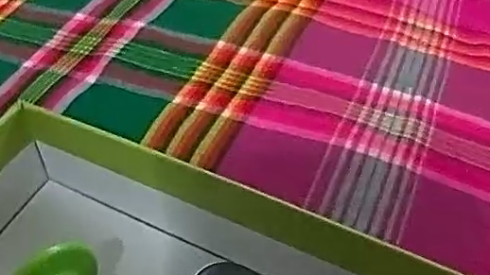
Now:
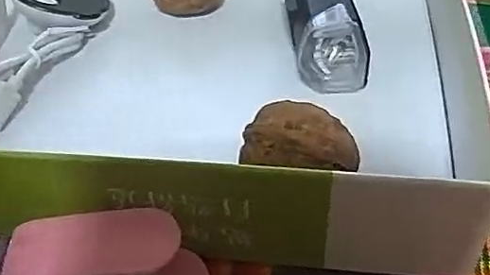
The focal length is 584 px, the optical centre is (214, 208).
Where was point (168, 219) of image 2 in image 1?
out of view
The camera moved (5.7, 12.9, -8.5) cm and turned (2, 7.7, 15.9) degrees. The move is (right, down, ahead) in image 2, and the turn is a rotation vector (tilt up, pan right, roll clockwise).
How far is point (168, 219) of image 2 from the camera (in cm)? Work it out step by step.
In image 1: out of view, so can't triangulate
Estimated depth ≈ 12.9 cm
